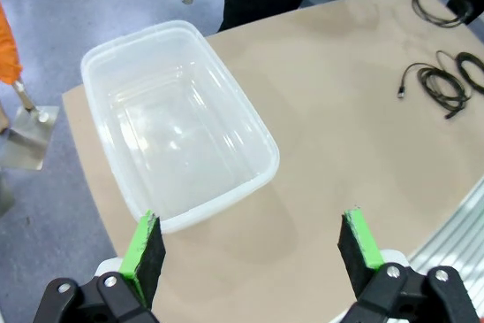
the white translucent container at pixel (191, 148) span across (cm) = 21.1
depth at the white translucent container at pixel (191, 148) (cm) = 53.3
